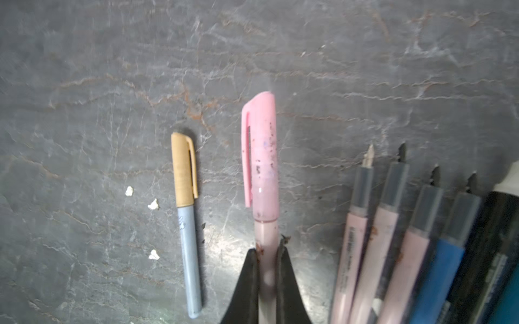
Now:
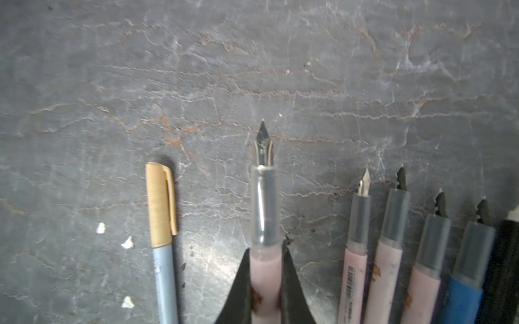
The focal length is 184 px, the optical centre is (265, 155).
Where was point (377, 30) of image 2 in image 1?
[390, 15]
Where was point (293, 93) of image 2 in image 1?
[308, 74]
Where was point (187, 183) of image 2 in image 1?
[207, 153]
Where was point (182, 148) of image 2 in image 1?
[203, 121]
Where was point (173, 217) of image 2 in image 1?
[195, 183]
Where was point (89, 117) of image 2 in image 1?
[116, 91]
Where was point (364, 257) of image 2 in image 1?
[364, 219]
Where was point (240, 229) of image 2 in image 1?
hidden
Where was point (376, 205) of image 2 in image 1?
[378, 176]
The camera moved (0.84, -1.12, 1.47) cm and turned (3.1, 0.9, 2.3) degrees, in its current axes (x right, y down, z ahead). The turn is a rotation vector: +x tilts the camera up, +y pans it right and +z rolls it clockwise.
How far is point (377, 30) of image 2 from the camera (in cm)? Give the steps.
In image 1: (390, 15)
Lens distortion: small, but non-square pixels can throw off triangulation
Depth by eye ≈ 12.9 cm
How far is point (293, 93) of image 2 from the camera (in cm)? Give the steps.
In image 1: (308, 74)
Lens distortion: small
Without the rotation = (308, 74) rotated by (-3.1, -0.9, -2.3) degrees = (301, 84)
Shift in y = 84 − 93 = -9 px, too small to triangulate
Depth by eye ≈ 13.5 cm
